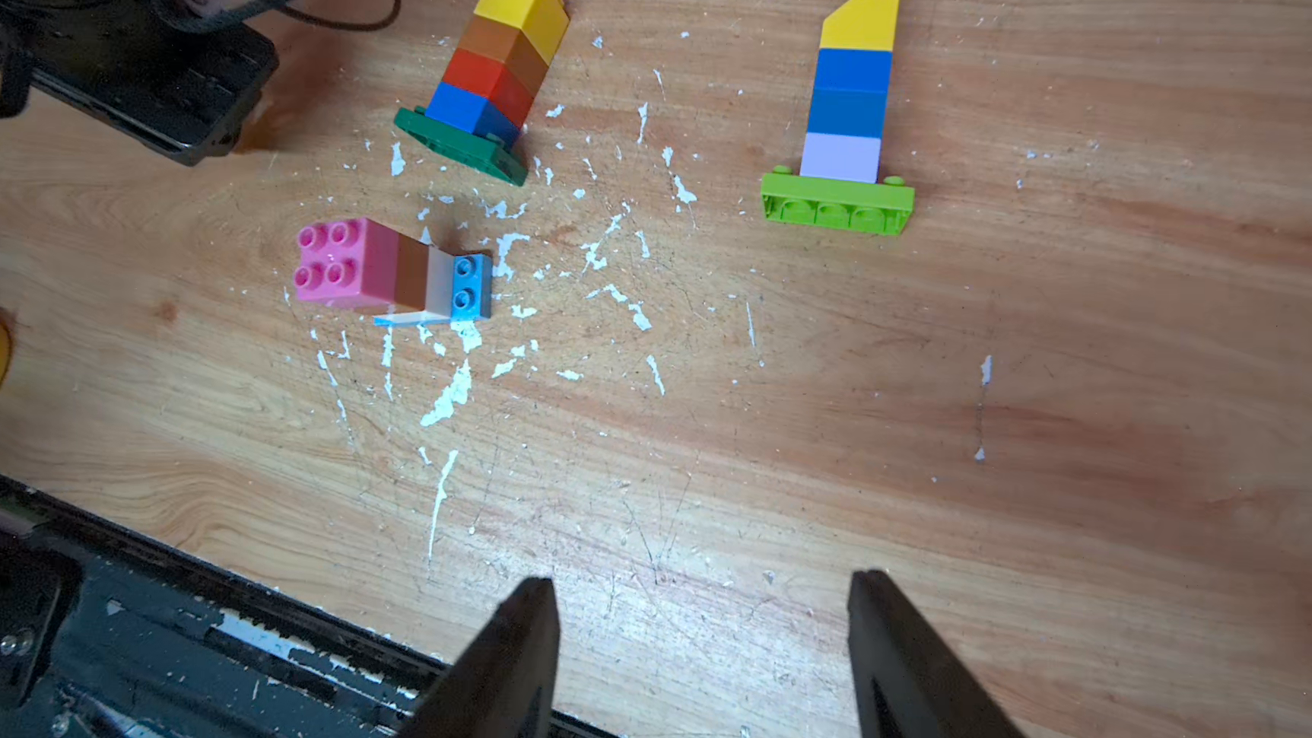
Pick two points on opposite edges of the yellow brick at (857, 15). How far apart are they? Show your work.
Real size ~ 2.9 cm
Opposite edges: (830, 14), (896, 17)
Size in pixels = sqrt((896 - 830)**2 + (17 - 14)**2) = 66 px
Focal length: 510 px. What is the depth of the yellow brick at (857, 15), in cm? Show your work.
Distance from the camera = focal length * real size / size in pixels = 510 * 2.9 / 66 = 22.4 cm
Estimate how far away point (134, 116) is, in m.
0.236
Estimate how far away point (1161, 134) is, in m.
0.229
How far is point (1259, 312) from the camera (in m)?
0.210
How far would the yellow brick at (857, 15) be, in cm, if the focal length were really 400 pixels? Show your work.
Distance from the camera = focal length * real size / size in pixels = 400 * 2.9 / 66 = 17.6 cm
